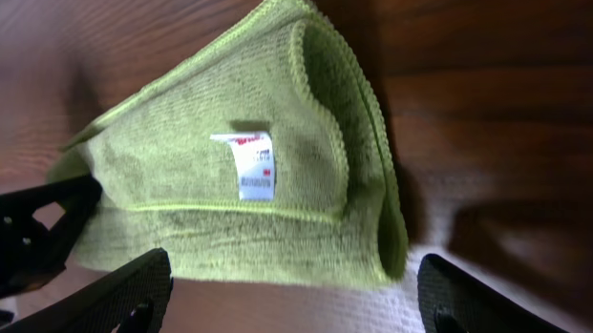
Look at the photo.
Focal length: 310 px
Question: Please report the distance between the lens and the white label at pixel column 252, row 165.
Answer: about 5.2 in

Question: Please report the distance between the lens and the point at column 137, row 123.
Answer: about 7.0 in

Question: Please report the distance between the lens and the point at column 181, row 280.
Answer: about 8.5 in

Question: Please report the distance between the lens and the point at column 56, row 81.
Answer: about 12.5 in

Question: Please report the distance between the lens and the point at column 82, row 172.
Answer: about 10.0 in

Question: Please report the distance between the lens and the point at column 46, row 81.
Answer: about 13.4 in

